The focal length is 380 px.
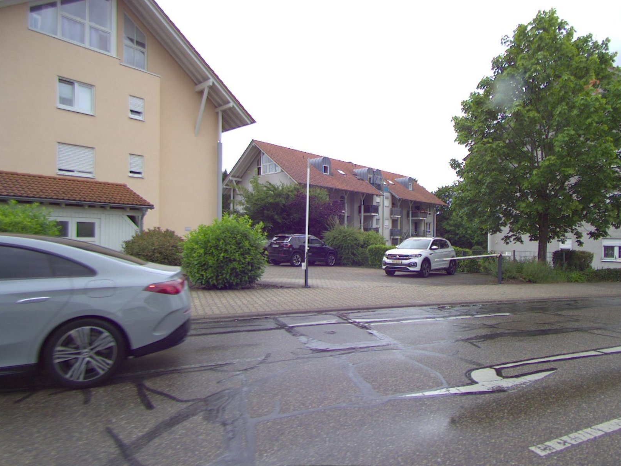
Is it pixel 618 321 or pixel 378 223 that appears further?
pixel 378 223

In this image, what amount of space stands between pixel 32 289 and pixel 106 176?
1682 centimetres

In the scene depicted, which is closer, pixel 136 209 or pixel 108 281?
pixel 108 281

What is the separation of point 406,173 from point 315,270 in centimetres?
5532

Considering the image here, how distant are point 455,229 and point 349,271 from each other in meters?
51.7

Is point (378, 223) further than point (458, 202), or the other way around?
point (378, 223)

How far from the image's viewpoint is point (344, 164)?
2028 inches

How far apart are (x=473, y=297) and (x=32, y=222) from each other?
10828 millimetres

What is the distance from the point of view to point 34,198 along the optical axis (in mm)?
12120

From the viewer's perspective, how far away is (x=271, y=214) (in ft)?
84.9

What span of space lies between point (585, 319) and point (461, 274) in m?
7.71

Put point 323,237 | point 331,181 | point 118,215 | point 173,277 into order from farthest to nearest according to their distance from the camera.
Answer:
1. point 331,181
2. point 323,237
3. point 118,215
4. point 173,277

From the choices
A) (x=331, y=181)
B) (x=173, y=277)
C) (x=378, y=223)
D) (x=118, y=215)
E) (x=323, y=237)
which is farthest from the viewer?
(x=378, y=223)

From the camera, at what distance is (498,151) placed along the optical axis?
13.6m

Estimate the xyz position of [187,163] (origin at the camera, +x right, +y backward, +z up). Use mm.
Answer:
(-6970, -22221, 3790)

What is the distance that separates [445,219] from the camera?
63.8 meters

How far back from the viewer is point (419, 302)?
881 centimetres

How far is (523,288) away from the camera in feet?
35.6

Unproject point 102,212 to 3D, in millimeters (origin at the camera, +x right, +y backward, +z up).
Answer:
(-7210, -13690, 695)

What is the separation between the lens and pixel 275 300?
8.31m

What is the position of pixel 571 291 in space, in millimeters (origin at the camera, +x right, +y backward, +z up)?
(7404, -10448, -1592)

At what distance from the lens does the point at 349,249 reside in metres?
22.5

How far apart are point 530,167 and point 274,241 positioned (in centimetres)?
1202
